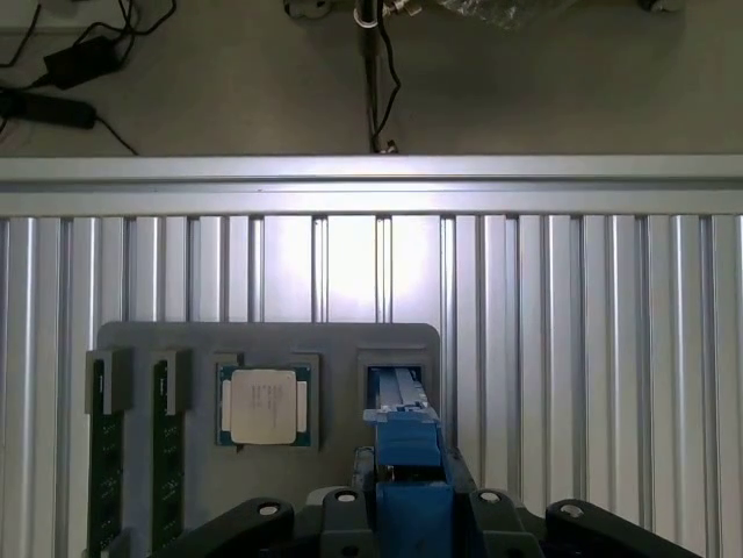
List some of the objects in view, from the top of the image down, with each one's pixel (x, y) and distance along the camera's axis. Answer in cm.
- black power adapter: [74, 65], 112.7 cm
- black power adapter: [27, 106], 113.1 cm
- green RAM module: [167, 429], 25.4 cm
- green RAM module: [106, 440], 25.7 cm
- gray plastic tray: [217, 479], 26.9 cm

